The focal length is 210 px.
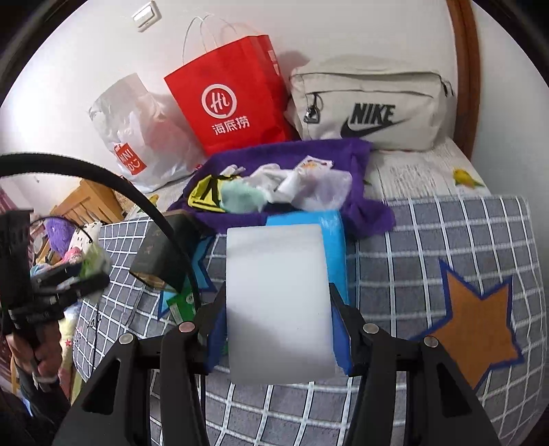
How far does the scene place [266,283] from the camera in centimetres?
10.2

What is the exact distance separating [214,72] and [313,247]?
16.60 inches

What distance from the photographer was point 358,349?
0.224 feet

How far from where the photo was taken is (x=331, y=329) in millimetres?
91

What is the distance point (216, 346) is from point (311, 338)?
43mm

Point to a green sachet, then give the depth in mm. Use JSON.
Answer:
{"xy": [182, 302], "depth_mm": 273}

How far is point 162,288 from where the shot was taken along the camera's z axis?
0.297 meters

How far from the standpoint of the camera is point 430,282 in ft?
0.638

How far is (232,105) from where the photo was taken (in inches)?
14.96

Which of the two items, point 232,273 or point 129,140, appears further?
point 129,140

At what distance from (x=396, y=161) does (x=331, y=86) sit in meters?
0.188

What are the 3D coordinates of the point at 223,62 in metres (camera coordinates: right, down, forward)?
(-0.107, -0.335, 0.303)

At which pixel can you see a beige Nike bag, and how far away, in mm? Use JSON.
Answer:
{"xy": [371, 106], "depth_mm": 312}

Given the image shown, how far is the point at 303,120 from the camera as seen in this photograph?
380 millimetres

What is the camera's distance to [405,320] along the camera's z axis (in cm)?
18.0

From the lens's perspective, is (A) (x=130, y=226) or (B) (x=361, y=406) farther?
(A) (x=130, y=226)

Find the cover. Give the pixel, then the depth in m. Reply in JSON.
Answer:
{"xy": [429, 240], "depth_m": 0.223}

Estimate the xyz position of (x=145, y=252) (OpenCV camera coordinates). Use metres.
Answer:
(-0.203, 0.029, 0.277)

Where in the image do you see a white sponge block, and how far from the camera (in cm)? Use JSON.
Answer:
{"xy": [278, 302], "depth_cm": 9.7}

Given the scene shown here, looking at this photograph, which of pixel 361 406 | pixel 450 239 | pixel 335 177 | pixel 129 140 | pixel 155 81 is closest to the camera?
pixel 361 406

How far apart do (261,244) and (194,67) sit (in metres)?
0.440
